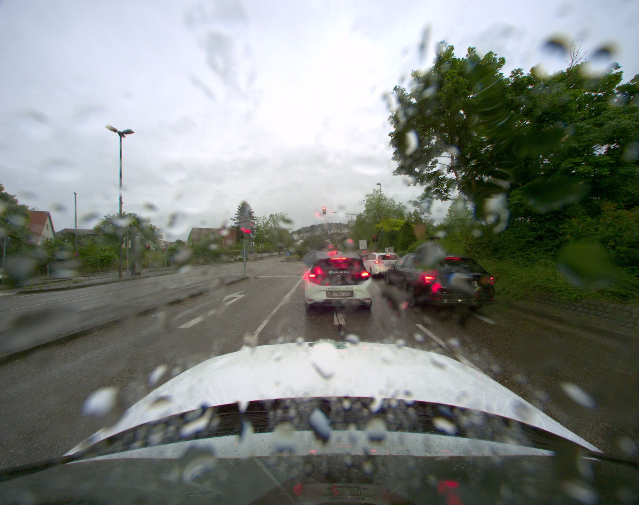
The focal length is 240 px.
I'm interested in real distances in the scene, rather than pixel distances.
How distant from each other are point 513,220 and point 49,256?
52.3 m

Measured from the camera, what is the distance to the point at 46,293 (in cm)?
1105

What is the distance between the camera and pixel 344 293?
582 cm

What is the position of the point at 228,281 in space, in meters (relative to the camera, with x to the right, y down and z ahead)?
(-4.67, 1.48, 11.72)

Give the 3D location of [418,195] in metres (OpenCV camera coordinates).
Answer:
(6.29, -3.60, 15.84)

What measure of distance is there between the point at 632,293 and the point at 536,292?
5.44 ft

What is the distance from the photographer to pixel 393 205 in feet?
183

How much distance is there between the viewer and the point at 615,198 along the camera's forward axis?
23.8ft

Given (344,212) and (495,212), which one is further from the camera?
(344,212)

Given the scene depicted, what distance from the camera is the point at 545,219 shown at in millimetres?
8644

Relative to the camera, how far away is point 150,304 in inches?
261

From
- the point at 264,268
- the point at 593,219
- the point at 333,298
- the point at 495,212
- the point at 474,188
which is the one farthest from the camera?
the point at 264,268

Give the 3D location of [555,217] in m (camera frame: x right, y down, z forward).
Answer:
(8.09, -1.16, 8.37)

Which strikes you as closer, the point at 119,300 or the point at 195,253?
the point at 119,300

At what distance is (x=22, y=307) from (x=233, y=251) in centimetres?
4155

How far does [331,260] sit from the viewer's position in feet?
19.5

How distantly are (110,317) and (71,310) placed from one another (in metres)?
2.76

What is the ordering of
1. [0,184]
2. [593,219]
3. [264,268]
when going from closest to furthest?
[593,219]
[264,268]
[0,184]

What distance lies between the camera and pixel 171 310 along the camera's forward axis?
256 inches

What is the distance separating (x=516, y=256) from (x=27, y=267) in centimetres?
4841

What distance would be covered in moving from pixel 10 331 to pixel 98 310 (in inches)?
64.0

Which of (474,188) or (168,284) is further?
(168,284)

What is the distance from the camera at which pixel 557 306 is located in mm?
5847
